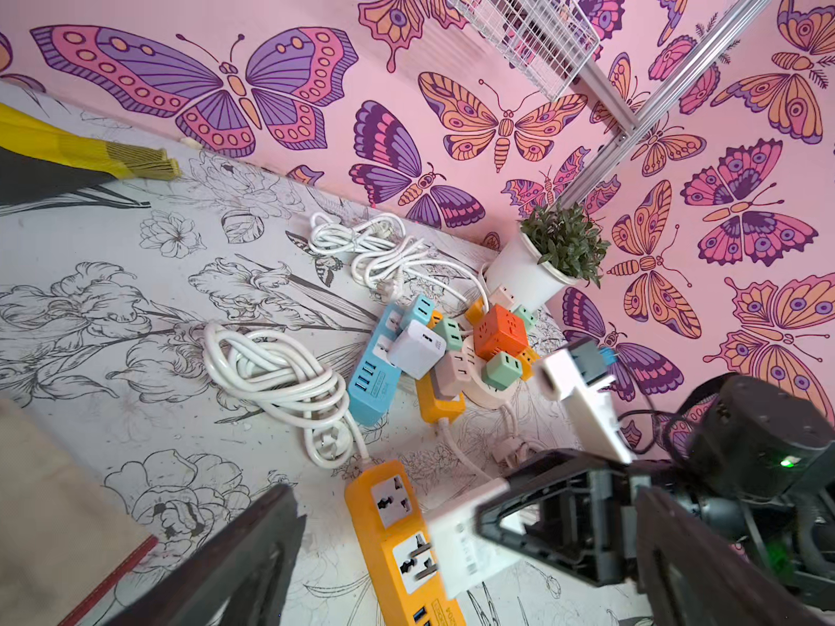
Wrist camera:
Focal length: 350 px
**Question:** What lateral offset do the fingertips have to make up to be aligned with the white charger block located at x=418, y=348, in mm? Tell me briefly.
**Answer:** 58 mm left.

**Question:** fingertips to the white charger block located at x=418, y=348, forward component along the approach axis only, in mm? Tell me briefly.
**Answer:** Still 269 mm.

